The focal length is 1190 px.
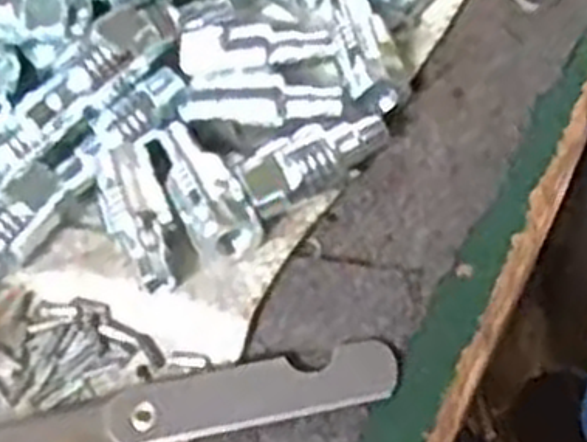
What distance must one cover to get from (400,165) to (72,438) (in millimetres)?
141

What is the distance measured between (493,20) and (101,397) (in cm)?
19.3

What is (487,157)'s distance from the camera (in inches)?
16.05

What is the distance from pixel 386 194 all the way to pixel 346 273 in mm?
35

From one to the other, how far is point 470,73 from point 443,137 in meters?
0.03

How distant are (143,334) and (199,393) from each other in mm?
29

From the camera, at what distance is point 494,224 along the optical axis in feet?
1.29

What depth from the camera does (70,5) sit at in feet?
1.36

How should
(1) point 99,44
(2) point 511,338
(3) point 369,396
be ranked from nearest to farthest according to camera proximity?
(3) point 369,396 → (1) point 99,44 → (2) point 511,338

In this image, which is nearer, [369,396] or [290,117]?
[369,396]

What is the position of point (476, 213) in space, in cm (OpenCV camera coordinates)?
(6.2, -0.3, 39.7)

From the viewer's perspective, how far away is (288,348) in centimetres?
37.9

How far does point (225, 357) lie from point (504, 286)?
9.3cm

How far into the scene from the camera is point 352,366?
14.58 inches

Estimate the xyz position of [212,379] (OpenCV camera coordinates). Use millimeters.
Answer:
(-25, 49, 375)

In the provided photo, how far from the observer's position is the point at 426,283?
0.38m

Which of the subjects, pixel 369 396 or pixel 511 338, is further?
pixel 511 338

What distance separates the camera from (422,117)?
417 millimetres

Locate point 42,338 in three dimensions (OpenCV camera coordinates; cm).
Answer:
(-8.0, 3.8, 39.2)

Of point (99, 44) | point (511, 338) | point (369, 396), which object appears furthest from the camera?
point (511, 338)

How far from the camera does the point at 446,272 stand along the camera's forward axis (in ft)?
1.27

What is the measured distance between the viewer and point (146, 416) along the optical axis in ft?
1.21

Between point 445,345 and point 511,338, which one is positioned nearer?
point 445,345
